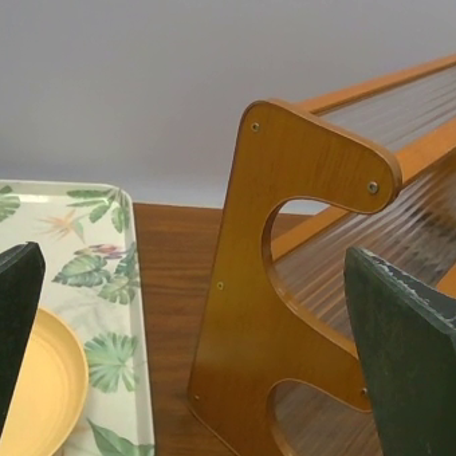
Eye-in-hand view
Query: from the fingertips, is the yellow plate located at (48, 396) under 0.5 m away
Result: yep
